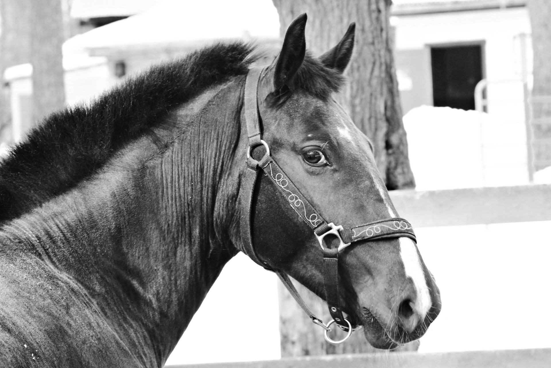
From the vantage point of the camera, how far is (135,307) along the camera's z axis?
13.2ft

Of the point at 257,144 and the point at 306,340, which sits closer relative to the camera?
the point at 257,144

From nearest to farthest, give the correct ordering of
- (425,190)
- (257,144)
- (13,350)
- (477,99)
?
(13,350)
(257,144)
(425,190)
(477,99)

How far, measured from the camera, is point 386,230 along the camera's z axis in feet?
12.3

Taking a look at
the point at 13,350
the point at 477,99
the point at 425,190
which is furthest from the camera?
the point at 477,99

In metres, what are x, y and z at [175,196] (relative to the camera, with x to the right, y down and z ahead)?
(-0.36, 0.04, 4.13)

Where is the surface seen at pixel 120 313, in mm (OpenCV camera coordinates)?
(-537, 448, 3949)

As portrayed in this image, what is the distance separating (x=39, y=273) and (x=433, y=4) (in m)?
24.3

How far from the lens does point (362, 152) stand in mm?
3967

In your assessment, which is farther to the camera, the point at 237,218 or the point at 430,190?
the point at 430,190

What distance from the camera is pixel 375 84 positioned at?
741cm

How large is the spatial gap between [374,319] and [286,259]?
0.43m

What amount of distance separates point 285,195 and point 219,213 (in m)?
0.34

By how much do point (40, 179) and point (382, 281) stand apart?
4.04ft

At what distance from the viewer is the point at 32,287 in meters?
3.61

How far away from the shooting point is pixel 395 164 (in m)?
7.34

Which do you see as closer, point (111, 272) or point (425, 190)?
point (111, 272)

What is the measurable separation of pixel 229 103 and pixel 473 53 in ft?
99.7

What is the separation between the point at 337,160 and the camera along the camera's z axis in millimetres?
3895

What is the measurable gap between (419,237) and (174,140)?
794 centimetres

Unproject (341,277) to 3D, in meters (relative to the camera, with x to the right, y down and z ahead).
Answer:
(0.23, 0.32, 3.93)

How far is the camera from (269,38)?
22.9m

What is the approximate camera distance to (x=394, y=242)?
12.4 feet
